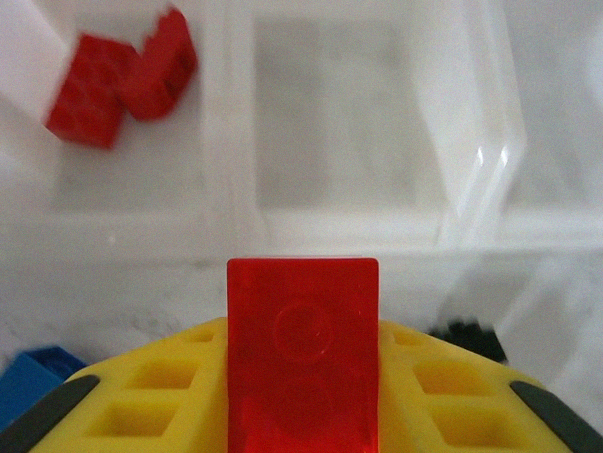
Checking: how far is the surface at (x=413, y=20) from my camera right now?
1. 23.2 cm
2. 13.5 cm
1
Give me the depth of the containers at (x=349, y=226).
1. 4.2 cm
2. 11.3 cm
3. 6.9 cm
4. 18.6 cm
4
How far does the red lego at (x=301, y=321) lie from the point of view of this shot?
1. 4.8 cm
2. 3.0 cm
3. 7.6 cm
3
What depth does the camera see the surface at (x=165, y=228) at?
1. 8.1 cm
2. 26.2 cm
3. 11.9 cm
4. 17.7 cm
4
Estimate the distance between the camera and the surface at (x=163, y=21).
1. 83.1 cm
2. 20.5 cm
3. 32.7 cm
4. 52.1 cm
2
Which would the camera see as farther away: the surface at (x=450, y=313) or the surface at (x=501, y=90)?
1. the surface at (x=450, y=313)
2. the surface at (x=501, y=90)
1
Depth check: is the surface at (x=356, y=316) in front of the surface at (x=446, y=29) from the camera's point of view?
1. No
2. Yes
2
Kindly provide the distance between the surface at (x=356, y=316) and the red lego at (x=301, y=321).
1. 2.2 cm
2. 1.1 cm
2
